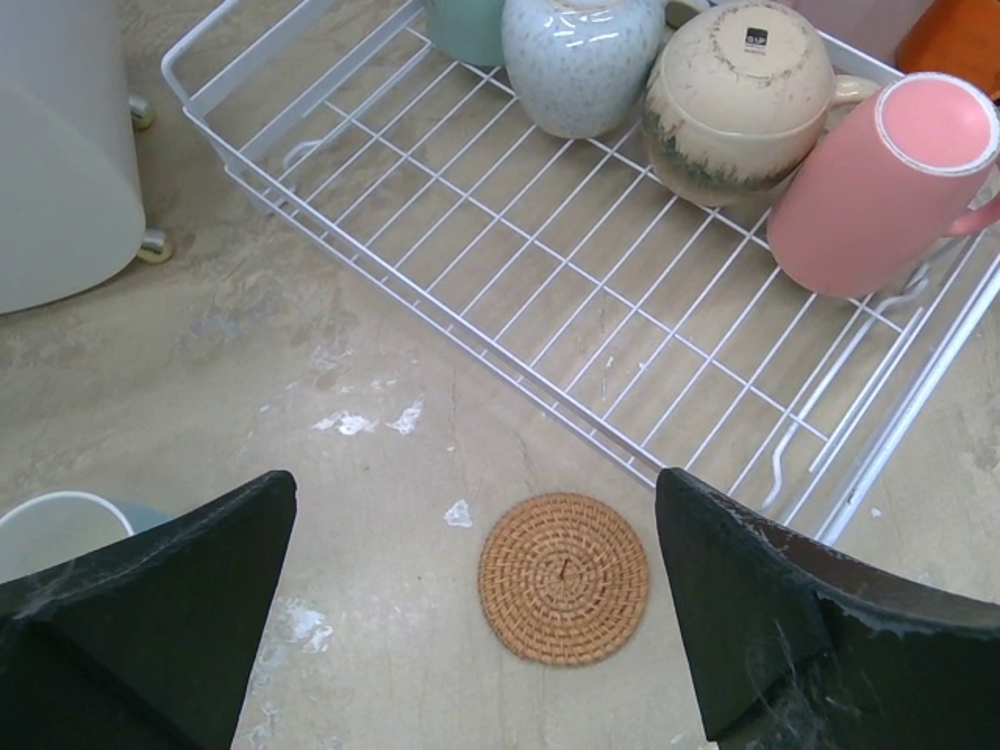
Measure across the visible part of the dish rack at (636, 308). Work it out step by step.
Real span ≈ 40.1 cm
Edge pixels: (176, 94), (922, 405)
Span in pixels = √((922 - 176)² + (405 - 94)²) = 808 px
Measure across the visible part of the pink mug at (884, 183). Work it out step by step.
Real span ≈ 8.1 cm
Edge pixels: (846, 116), (924, 252)
Span in pixels = √((924 - 846)² + (252 - 116)²) = 157 px
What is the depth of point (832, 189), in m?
0.305
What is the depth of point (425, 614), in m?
0.357
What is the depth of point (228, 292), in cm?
42.7
